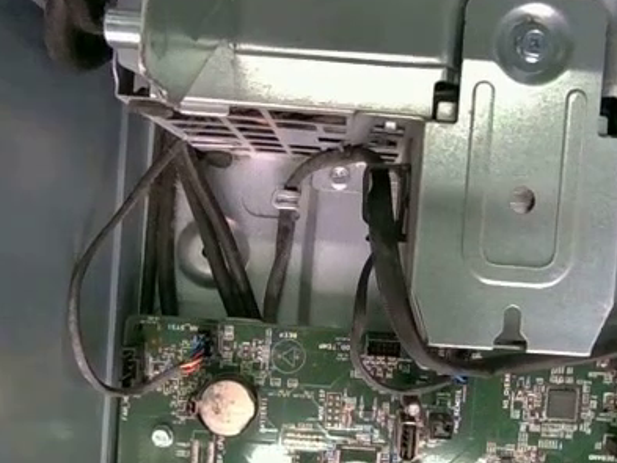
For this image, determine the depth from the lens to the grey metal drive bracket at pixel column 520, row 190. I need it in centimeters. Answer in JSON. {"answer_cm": 14.3}
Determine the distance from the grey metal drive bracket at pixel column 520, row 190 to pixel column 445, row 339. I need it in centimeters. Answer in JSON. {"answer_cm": 3.9}
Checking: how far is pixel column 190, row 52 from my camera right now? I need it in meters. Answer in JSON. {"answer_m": 0.111}
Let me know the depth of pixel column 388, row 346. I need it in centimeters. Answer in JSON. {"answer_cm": 22.1}
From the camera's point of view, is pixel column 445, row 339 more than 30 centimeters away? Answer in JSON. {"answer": false}
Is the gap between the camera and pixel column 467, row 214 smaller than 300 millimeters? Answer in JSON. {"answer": true}
